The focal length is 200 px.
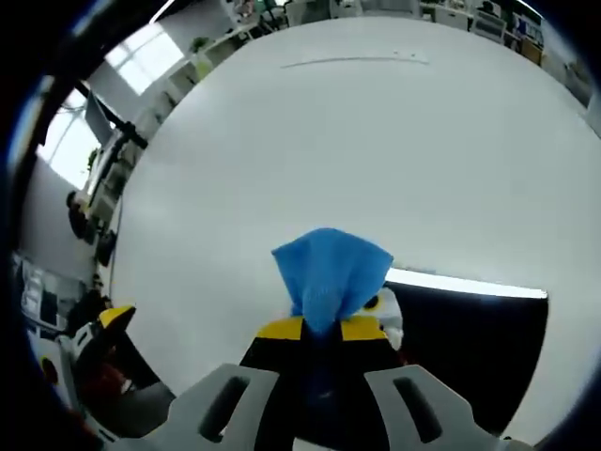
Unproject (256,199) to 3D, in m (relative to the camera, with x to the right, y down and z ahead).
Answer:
(-0.055, -0.031, 0.192)

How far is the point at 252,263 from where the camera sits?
6.61 inches

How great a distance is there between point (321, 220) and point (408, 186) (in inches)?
3.15

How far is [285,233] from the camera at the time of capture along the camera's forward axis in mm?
169

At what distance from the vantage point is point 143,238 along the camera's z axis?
0.247 meters

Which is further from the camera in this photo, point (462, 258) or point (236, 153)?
point (236, 153)

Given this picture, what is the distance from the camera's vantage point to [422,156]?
0.514 feet

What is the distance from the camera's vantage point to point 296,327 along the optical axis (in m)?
0.089

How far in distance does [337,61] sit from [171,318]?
48.1 centimetres

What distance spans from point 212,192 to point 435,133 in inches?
10.39

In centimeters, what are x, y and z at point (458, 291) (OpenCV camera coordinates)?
(10.5, 4.4, 10.8)

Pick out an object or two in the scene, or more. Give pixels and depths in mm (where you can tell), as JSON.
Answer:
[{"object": "mirror", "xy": [470, 329]}, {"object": "cloth", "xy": [331, 268], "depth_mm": 102}]

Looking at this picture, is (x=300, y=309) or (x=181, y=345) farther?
(x=181, y=345)

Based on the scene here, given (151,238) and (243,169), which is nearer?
(243,169)

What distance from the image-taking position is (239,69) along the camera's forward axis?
41.0cm

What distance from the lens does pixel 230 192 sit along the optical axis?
0.208 meters

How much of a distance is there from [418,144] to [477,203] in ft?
0.266

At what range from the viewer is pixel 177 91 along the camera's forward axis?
258.3 cm
